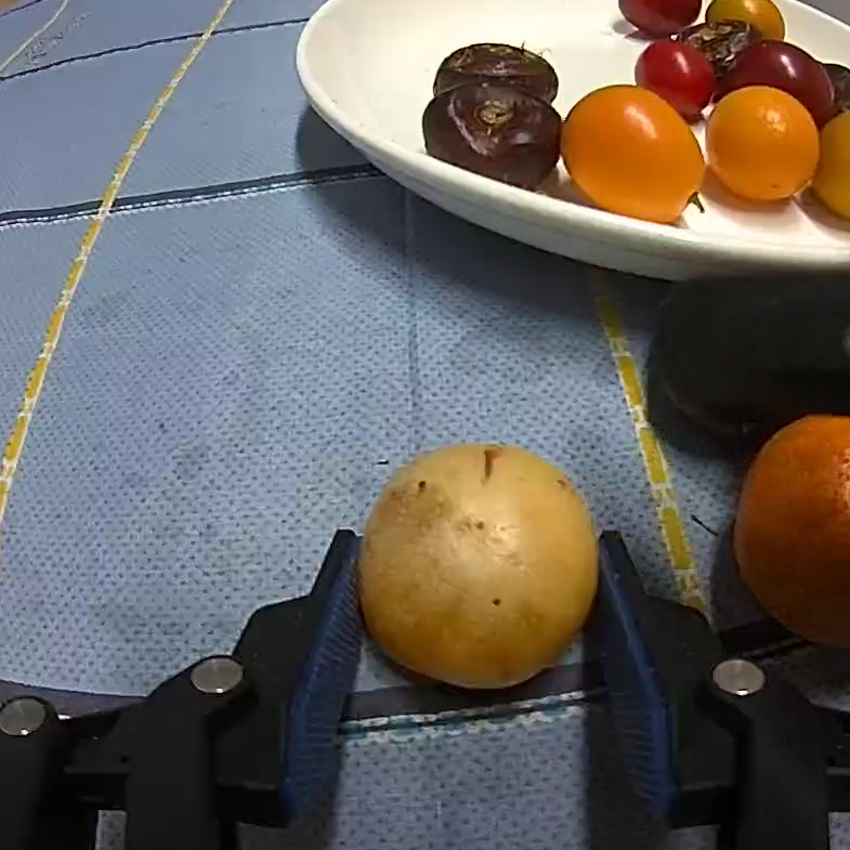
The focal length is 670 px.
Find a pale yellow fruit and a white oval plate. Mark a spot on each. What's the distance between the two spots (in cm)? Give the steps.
Pale yellow fruit: at (475, 557), depth: about 9.9 cm
White oval plate: at (374, 43), depth: about 23.5 cm
Offset across the image: about 16.6 cm
Depth offset = 23.5 - 9.9 = 13.6 cm
Total distance = sqrt(offset across the image^2 + depth offset^2) = sqrt(16.6^2 + 13.6^2) = 21.5 cm
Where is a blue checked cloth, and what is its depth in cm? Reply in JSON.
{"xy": [277, 323], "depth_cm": 16.9}
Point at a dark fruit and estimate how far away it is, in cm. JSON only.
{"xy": [499, 63], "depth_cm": 20.3}
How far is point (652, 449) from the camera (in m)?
0.146
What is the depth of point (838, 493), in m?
0.099
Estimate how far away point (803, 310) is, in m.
0.078
